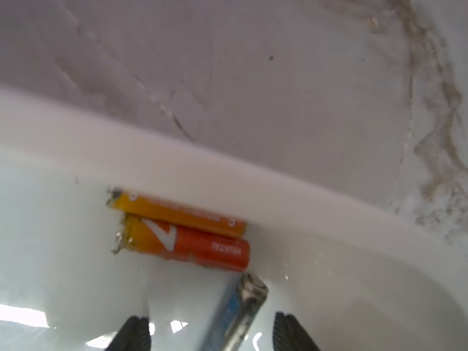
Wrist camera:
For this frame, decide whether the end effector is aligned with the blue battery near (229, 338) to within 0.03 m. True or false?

True

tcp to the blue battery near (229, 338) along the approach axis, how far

About 0.8 cm

